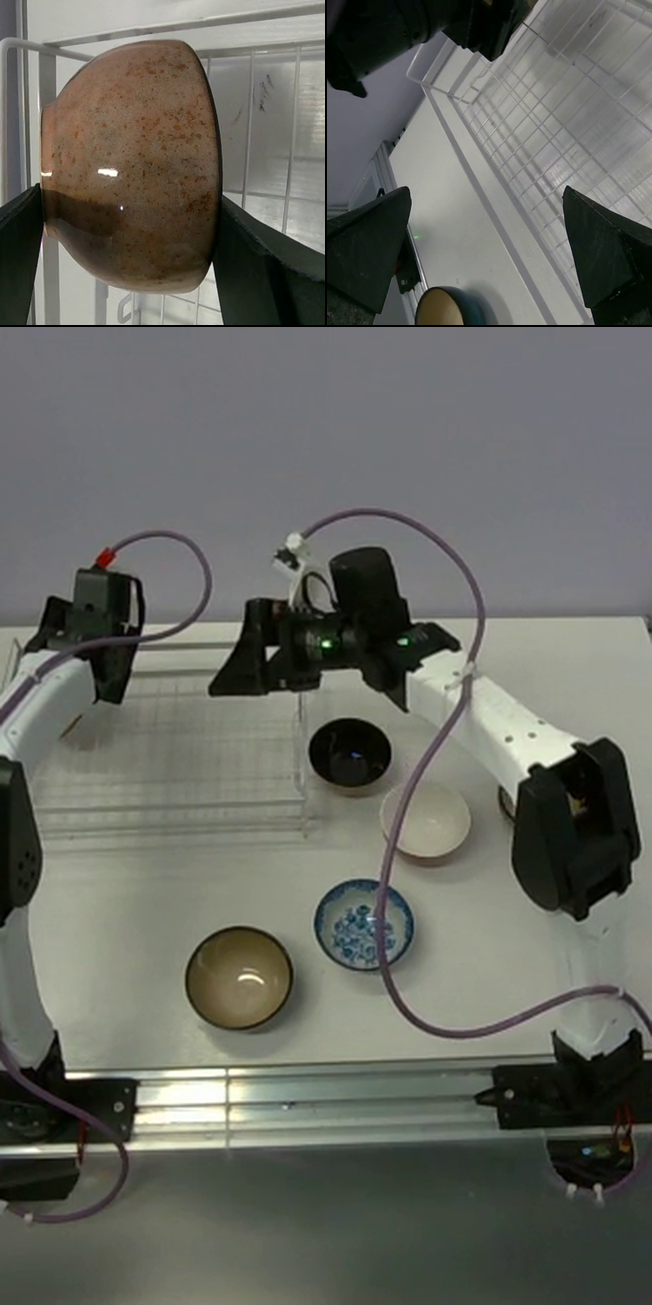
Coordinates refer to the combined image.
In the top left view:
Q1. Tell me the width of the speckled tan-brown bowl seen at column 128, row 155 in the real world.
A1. ~0.067 m

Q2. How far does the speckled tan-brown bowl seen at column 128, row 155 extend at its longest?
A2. ~0.098 m

